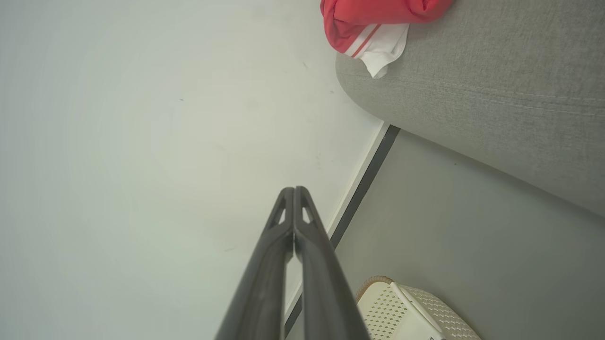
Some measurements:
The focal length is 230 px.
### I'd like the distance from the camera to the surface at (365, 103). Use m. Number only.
0.432

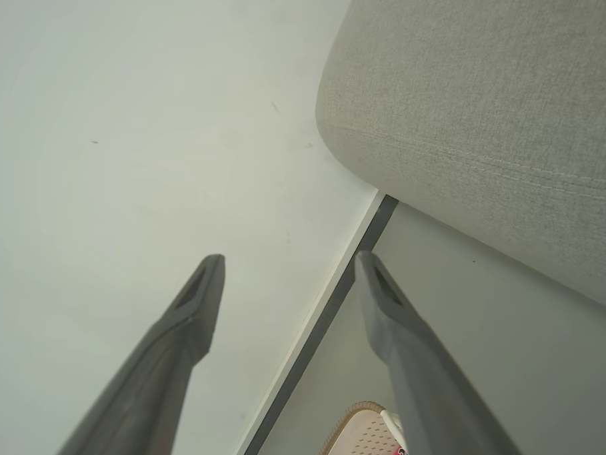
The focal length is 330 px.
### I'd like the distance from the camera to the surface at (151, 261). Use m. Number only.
0.595

